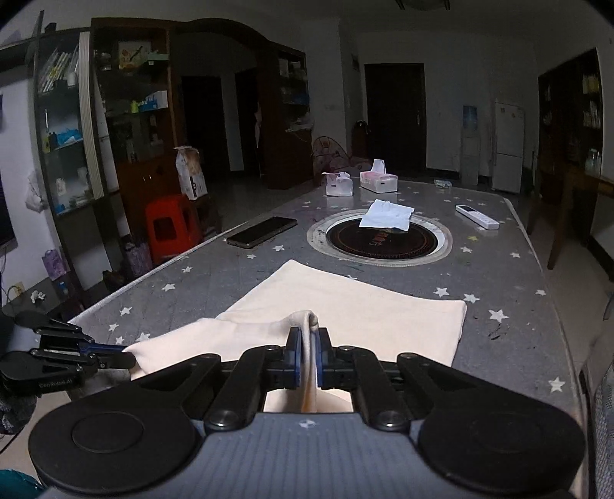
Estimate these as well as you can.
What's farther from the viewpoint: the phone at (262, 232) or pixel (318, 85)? pixel (318, 85)
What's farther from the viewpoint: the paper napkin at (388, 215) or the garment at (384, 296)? the paper napkin
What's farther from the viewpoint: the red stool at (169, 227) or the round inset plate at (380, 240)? the red stool
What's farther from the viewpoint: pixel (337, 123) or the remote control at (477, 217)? pixel (337, 123)
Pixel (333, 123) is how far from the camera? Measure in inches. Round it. 160 in
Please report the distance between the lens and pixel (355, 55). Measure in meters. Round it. 3.91 m
